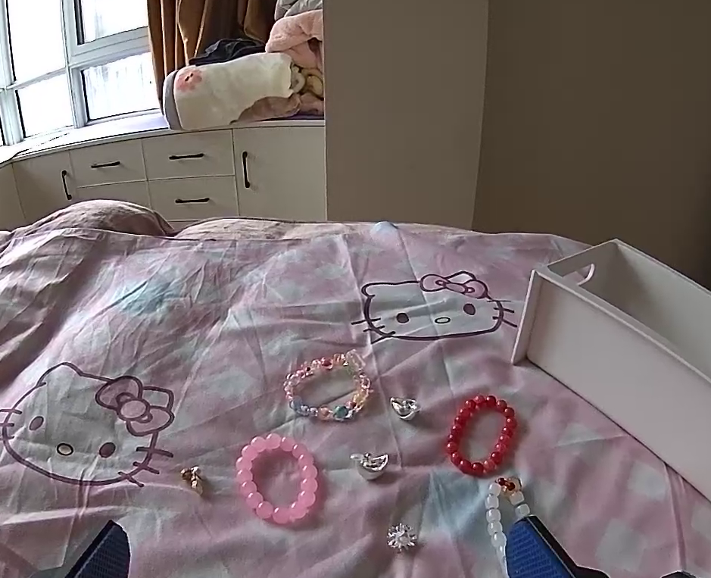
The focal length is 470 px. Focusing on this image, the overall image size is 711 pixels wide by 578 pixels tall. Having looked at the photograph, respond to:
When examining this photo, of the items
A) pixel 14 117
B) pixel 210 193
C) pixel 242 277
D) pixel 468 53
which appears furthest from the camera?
pixel 14 117

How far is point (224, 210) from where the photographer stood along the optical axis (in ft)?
5.296

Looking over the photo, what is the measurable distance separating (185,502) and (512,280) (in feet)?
1.437

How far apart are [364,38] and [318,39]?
1.491 feet

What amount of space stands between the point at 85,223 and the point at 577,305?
0.651 metres

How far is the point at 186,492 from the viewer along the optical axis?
291mm

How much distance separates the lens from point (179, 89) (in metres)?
1.396

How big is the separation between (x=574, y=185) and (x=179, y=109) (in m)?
1.233

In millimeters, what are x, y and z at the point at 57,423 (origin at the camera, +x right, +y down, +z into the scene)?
(-249, 102, 318)

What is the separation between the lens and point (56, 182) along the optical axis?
63.50 inches

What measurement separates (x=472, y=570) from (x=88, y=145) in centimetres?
184.9

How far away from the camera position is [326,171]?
3.845 ft

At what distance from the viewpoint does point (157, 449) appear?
32.2 cm

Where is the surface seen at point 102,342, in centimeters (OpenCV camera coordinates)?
(-25.1, 4.4, 41.4)

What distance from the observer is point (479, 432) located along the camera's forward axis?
1.174ft

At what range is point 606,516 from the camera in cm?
27.8

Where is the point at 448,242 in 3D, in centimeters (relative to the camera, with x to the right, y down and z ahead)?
(13.0, -6.8, 64.3)

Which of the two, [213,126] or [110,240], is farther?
[213,126]

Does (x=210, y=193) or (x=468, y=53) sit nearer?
(x=468, y=53)

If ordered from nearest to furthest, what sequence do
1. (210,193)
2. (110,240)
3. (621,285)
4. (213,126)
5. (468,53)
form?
(621,285)
(110,240)
(468,53)
(213,126)
(210,193)

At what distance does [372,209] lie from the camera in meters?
1.206

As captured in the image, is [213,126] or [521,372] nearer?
[521,372]

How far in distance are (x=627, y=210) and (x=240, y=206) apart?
1256mm
